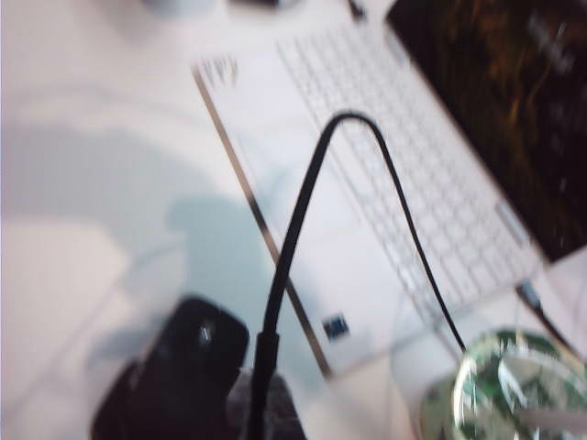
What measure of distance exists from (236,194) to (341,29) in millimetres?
220

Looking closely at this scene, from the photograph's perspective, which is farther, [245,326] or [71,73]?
[71,73]

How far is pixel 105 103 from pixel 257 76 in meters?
0.137

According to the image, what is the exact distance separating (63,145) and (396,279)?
293 millimetres

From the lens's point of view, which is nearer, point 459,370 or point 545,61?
point 459,370

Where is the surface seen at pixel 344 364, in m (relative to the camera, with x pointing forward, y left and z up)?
(0.299, -0.033, -0.104)

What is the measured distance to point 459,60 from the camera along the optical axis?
1.282ft

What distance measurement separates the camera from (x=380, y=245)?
34.1 centimetres

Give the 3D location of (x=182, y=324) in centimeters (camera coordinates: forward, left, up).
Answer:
(28.0, 7.7, -7.1)

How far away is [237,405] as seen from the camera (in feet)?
0.273

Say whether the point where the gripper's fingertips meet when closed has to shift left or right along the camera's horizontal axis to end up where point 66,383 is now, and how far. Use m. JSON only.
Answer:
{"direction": "left", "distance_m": 0.144}

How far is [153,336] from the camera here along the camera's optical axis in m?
0.295

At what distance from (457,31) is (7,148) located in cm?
40.2

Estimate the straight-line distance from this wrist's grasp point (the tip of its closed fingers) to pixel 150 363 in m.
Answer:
0.185

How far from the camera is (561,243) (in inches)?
13.53

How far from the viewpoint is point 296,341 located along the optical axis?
1.011ft

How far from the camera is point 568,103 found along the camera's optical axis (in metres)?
0.326

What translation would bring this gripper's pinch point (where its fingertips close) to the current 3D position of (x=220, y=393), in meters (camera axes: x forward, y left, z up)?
(0.169, 0.041, -0.074)

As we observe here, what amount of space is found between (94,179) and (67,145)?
40 millimetres

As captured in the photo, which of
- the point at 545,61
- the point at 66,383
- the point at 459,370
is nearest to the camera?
the point at 459,370

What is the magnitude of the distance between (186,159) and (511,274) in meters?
0.289

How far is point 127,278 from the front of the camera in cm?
31.0

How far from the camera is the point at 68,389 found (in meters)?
0.275

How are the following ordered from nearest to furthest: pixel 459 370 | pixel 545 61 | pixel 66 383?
1. pixel 459 370
2. pixel 66 383
3. pixel 545 61

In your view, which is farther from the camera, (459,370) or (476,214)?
(476,214)

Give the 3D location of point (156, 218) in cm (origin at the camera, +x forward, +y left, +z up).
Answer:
(33.2, 11.3, 0.0)

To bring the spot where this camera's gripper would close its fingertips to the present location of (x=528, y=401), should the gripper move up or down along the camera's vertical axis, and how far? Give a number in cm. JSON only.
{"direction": "down", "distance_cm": 5.8}
